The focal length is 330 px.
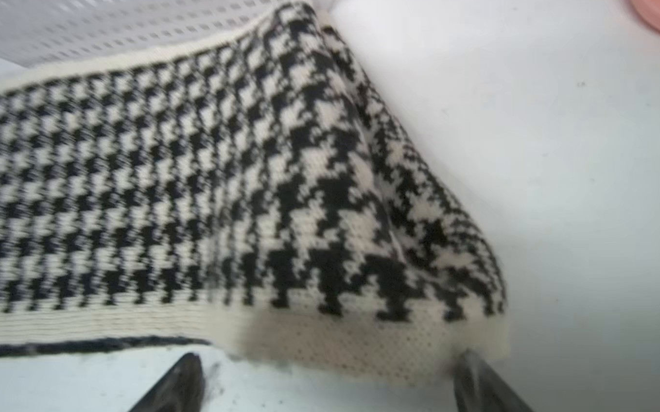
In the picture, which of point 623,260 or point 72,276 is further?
point 72,276

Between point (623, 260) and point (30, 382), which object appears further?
point (30, 382)

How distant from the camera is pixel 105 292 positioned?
191mm

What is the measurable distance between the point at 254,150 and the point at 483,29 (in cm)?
16.7

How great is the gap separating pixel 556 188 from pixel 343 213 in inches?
4.94

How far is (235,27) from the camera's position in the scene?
0.226 metres

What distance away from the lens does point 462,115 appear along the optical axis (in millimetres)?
192

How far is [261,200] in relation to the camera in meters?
0.134

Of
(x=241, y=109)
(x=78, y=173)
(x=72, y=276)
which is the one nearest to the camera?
(x=241, y=109)

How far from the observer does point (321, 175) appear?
0.404 feet

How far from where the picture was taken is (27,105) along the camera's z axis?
10.10 inches

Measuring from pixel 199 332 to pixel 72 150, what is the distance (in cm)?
16.4

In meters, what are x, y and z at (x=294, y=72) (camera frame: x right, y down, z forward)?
(-0.017, -0.061, 0.154)

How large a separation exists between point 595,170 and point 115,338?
26.9cm

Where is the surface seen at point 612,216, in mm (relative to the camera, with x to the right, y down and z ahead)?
(137, 4, 162)

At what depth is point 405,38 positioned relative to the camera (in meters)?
0.215

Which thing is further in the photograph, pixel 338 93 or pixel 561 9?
pixel 561 9

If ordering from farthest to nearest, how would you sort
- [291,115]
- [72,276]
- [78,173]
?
[78,173]
[72,276]
[291,115]

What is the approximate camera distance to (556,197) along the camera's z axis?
0.556ft

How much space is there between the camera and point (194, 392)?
93 mm

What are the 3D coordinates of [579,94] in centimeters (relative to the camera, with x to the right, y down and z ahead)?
(14.0, -5.9, 18.3)

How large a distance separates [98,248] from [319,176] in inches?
6.41
